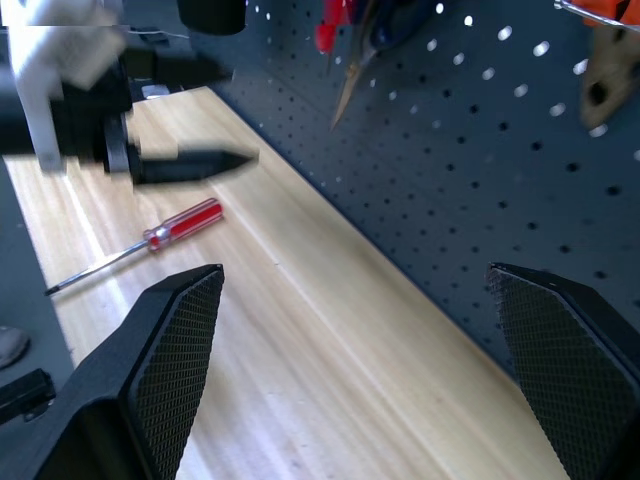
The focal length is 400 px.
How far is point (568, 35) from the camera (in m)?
0.195
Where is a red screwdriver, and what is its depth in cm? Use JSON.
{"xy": [205, 214], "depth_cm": 41.4}
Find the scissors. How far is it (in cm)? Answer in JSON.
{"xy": [378, 32], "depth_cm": 27.4}
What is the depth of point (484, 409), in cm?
31.2
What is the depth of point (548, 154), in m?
0.227
